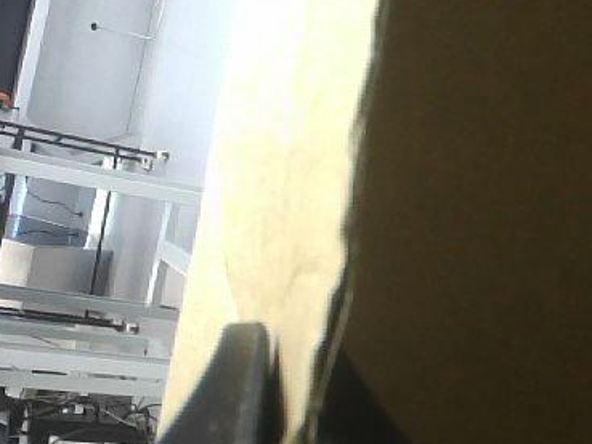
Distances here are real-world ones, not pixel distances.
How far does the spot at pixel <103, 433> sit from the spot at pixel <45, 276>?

1.15 m

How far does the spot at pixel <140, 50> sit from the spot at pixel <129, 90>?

0.33 m

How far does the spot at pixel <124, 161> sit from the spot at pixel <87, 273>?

0.86 m

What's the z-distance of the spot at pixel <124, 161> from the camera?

5.60 m

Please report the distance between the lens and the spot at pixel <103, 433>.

5.35 m

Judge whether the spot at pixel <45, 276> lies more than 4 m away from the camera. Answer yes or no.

yes

